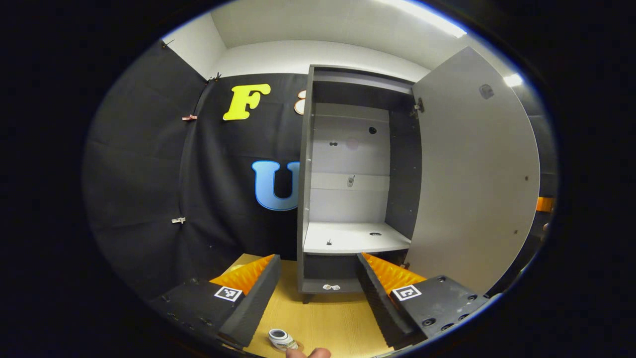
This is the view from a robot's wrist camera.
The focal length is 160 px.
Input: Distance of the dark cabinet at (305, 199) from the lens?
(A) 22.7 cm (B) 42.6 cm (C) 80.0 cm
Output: (B) 42.6 cm
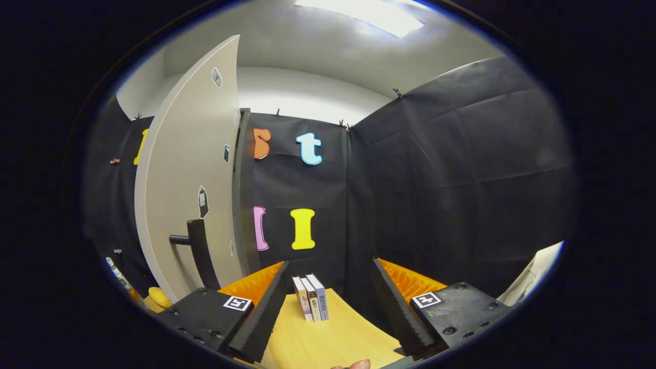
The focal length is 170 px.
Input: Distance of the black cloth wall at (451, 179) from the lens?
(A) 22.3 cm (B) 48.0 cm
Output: (B) 48.0 cm
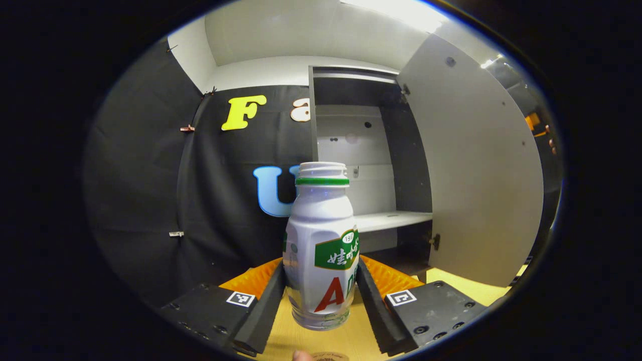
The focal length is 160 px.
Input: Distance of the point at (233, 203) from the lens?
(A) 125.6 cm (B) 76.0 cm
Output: (B) 76.0 cm
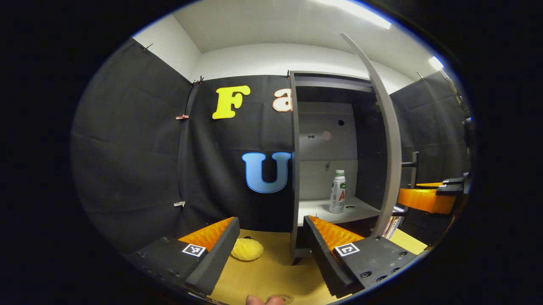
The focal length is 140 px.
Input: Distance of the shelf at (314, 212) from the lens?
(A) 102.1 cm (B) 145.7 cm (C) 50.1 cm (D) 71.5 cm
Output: (C) 50.1 cm
